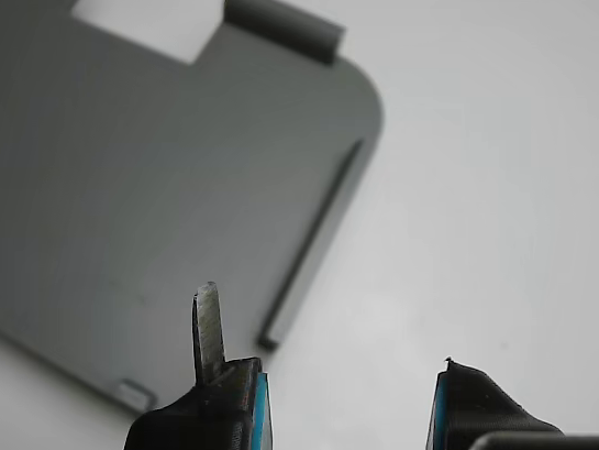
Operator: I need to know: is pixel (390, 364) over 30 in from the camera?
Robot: no
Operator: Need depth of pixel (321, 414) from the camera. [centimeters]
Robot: Roughly 32.8 cm from the viewpoint.
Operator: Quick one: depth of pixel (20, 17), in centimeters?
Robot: Its depth is about 30.8 cm.
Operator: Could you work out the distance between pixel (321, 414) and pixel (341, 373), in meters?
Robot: Looks like 0.021 m.
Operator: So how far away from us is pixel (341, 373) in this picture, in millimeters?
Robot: About 335 mm.
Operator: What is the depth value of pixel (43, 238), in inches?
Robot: Around 11.0 in.
